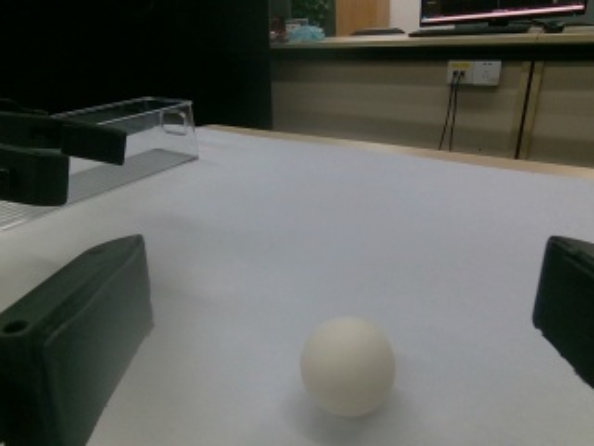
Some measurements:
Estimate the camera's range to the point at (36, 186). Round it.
17 cm.
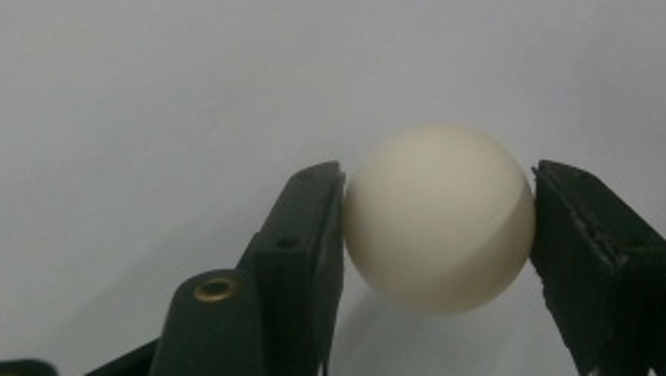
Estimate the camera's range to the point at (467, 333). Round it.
14 cm.
